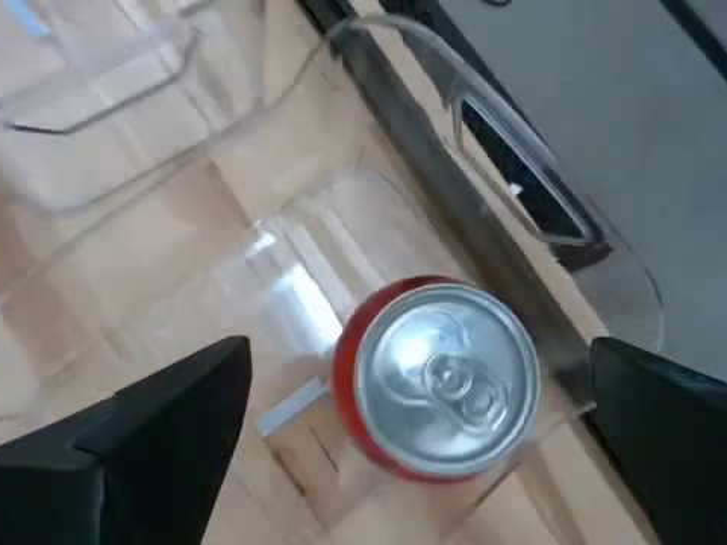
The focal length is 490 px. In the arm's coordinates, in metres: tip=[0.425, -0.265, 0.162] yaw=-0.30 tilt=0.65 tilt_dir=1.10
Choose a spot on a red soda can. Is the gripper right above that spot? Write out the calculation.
Red soda can: at (435, 380)
Spot straight below the gripper: (400, 370)
Error right in the image ≈ 0.009 m
Error up in the image ≈ -0.002 m
Image right, in the arm's axes = (cos(yaw), sin(yaw)) = (cos(-0.30), sin(-0.30)) = (0.955, -0.296)
Image up, in the arm's axes = (-sin(yaw), cos(yaw)) = (0.296, 0.955)
Move = error right · image right + error up · image up = 0.009 · (0.955, -0.296) + (-0.002) · (0.296, 0.955) = (0.008, -0.005) m
New position = tip + move = (0.425, -0.265) + (0.008, -0.005) = (0.433, -0.270) m
Length of the move = √(0.008² + (-0.005)²) = 0.009 m
Lined up (within 0.02 m)? 0.009 < 0.02, so yes
